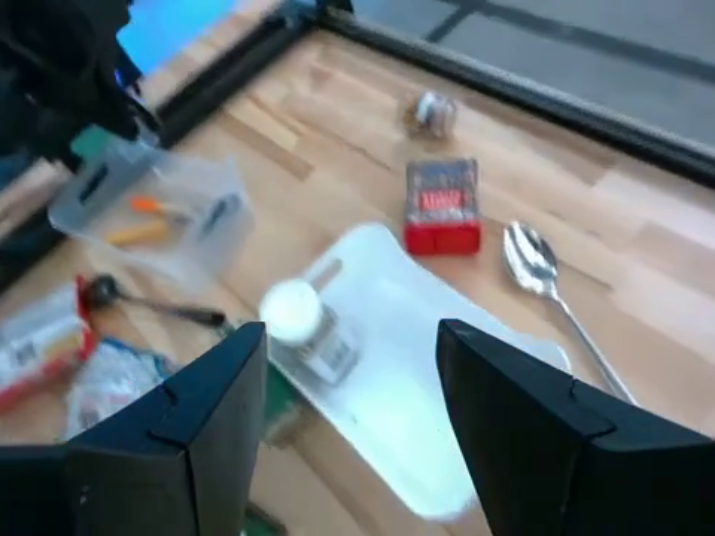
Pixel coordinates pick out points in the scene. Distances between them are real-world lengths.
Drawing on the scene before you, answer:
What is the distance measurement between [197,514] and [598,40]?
2021 millimetres

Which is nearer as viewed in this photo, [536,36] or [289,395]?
[289,395]

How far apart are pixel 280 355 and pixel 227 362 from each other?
0.288m

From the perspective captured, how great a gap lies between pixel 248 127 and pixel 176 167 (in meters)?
0.107

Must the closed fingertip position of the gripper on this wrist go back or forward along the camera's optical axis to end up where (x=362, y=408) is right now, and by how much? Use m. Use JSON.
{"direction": "forward", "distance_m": 0.294}

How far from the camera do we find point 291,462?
39.7cm

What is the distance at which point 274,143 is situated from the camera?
0.597m

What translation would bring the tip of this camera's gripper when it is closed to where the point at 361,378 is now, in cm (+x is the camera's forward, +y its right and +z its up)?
(30.7, 0.1, -7.7)

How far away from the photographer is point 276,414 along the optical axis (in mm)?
376

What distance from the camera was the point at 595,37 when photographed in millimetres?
1721

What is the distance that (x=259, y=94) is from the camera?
0.654 m

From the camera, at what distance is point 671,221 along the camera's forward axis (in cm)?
43.4

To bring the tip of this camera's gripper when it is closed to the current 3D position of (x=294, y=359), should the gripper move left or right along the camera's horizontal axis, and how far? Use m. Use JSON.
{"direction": "left", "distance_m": 0.049}

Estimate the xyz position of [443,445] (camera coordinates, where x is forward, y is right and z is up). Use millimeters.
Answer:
(377, 64, -136)

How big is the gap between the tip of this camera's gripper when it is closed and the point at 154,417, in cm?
5.5

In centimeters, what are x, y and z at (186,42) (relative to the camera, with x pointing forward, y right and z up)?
(75.2, -27.3, 36.1)

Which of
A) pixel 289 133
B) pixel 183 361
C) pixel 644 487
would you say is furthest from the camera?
pixel 289 133

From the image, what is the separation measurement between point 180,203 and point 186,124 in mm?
131

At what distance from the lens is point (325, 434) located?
404 mm

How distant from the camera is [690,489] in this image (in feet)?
0.166

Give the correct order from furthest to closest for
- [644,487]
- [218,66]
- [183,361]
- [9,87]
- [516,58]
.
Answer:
[516,58] → [218,66] → [183,361] → [9,87] → [644,487]

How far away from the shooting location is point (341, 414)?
0.405 meters

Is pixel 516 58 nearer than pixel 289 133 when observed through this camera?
No

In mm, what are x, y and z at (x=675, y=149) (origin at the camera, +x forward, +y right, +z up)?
(452, 281, 105)

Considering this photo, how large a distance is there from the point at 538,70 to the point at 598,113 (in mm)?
1378

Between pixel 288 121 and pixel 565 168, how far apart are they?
328 millimetres
